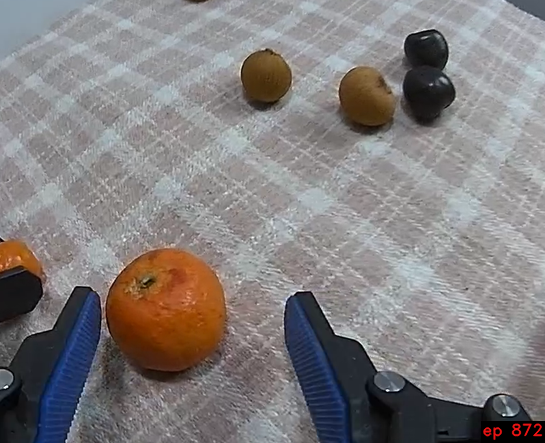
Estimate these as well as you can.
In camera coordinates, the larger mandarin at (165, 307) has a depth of 12 cm.
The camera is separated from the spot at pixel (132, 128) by 20 cm.
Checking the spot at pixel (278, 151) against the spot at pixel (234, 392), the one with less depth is the spot at pixel (234, 392).
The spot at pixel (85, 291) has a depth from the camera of 11 cm.
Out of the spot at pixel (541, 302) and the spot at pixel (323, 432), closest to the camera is the spot at pixel (323, 432).
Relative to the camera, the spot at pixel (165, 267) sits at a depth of 12 cm.
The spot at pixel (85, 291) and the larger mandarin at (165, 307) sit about 2 cm from each other.
